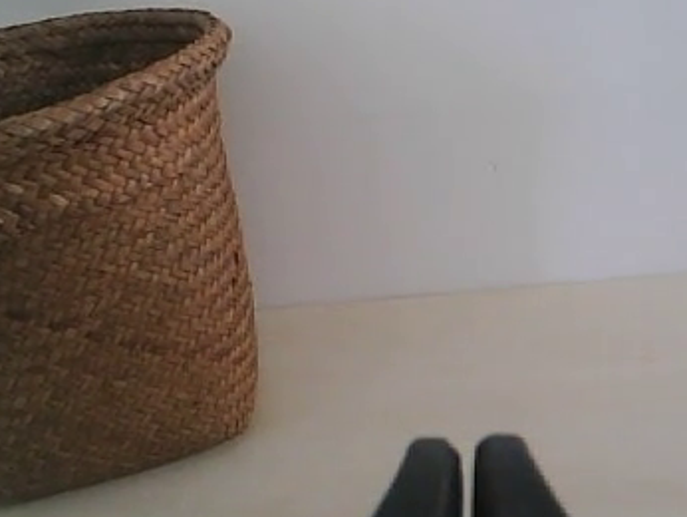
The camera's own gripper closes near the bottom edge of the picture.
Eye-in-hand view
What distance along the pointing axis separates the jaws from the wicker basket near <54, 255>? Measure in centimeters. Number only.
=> 37.1
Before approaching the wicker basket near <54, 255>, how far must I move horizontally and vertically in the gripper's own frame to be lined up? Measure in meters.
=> 0.212 left, then 0.109 down
